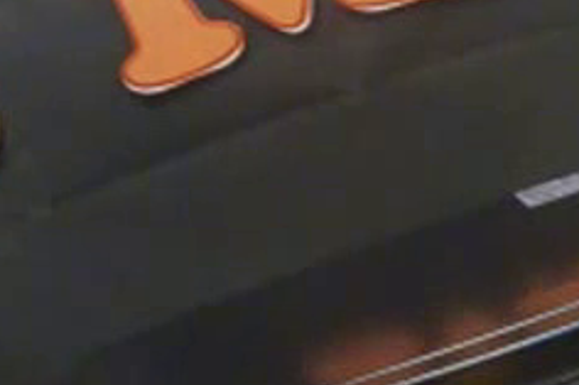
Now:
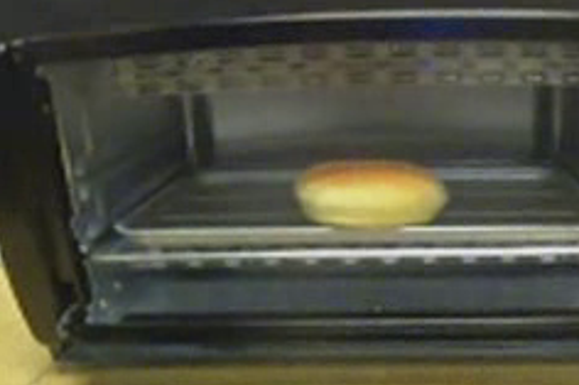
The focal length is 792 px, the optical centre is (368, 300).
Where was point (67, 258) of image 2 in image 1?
out of view
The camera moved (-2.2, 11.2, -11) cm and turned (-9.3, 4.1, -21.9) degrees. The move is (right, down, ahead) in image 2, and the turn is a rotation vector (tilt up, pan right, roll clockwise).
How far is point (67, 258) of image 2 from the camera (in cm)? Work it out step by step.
Match in image 1: out of view, so can't triangulate
Estimated depth: about 33.3 cm
